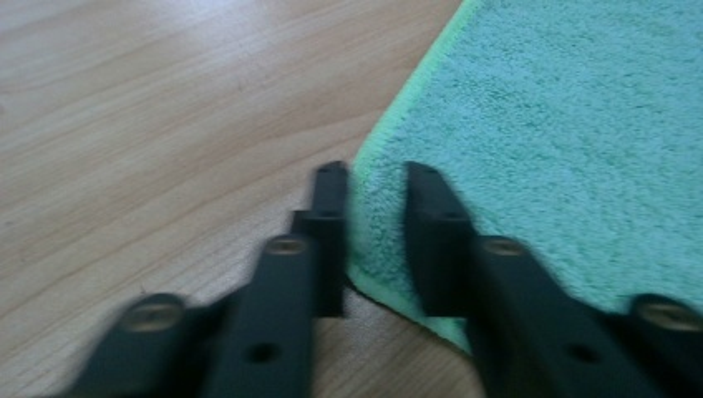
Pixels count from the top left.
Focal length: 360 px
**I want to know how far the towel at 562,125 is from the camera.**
That's 11.9 cm.

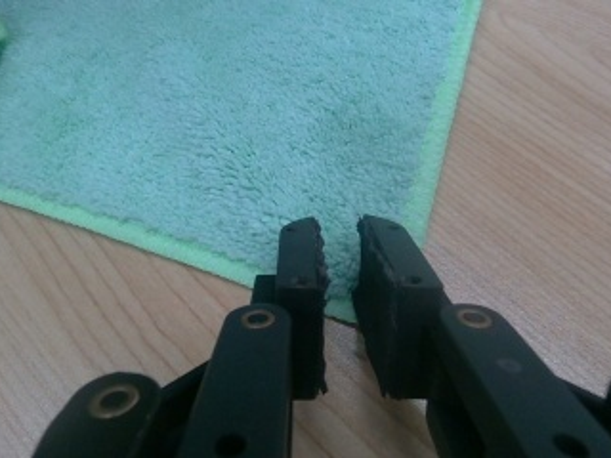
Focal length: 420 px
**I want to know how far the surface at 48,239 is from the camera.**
That's 13.2 cm.

